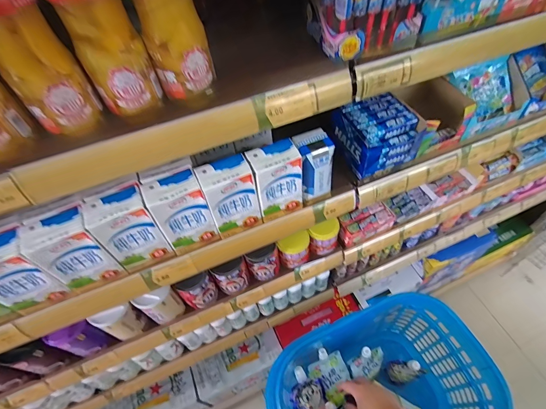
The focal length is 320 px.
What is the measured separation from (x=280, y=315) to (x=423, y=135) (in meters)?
0.54

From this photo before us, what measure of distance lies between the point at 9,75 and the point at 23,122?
1.93 inches

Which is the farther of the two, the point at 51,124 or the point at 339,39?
the point at 339,39

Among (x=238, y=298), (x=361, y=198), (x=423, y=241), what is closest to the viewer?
(x=361, y=198)

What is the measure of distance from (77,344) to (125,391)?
30.6 cm

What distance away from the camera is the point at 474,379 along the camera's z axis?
1.936 feet

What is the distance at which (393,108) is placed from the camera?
1.619 feet

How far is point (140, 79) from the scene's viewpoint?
326 mm

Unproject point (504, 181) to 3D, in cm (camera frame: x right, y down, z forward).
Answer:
(56.3, -5.4, 73.3)

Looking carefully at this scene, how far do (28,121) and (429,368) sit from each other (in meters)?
0.89

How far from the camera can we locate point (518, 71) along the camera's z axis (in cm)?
53.9

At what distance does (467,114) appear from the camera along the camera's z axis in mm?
493

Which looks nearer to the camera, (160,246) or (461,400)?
(160,246)

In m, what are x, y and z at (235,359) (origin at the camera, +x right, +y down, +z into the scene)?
(-0.112, 0.487, 0.967)

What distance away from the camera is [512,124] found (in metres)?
0.55

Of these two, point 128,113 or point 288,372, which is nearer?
point 128,113

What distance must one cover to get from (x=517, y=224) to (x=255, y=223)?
1242 millimetres

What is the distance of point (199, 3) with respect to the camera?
2.016 ft

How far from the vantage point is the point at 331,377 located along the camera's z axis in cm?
68.1

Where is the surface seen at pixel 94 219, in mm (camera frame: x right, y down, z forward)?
(-200, 19, 375)

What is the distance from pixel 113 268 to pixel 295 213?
0.858 feet

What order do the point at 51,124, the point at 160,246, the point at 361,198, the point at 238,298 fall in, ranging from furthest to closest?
the point at 238,298, the point at 361,198, the point at 160,246, the point at 51,124

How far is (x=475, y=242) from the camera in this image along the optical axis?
3.268 ft
